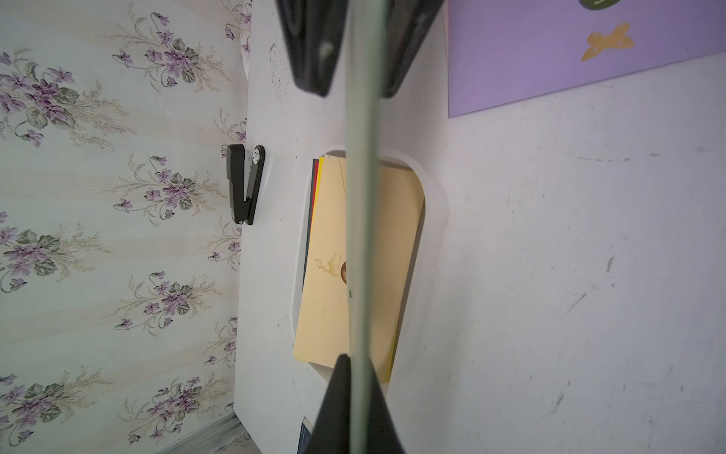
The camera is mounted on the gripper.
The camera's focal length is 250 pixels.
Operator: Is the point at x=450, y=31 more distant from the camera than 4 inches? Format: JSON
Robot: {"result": true}
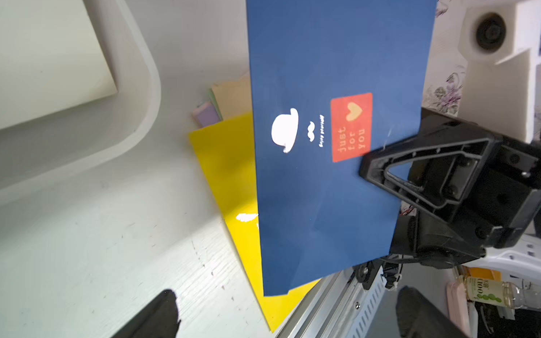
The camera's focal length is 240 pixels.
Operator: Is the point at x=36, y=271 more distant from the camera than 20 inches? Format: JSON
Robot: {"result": false}
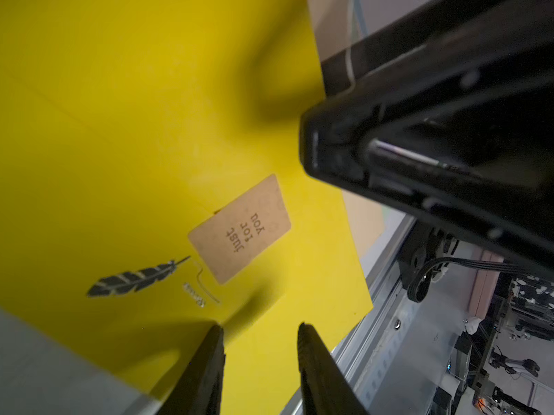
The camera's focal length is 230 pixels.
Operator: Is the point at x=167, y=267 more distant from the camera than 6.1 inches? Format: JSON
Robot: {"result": false}
